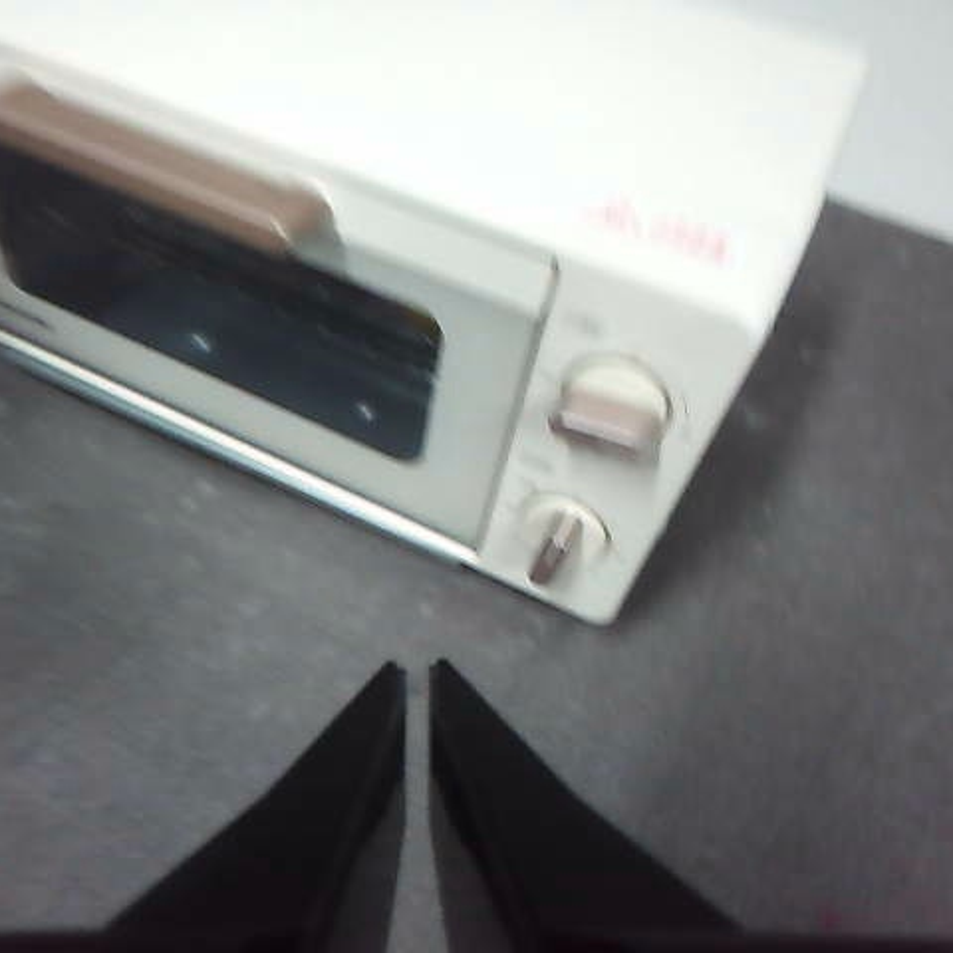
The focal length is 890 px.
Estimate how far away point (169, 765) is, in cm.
36.1
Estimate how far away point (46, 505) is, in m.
0.43
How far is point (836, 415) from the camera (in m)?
0.53
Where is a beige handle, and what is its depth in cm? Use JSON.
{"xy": [263, 213], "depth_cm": 28.5}
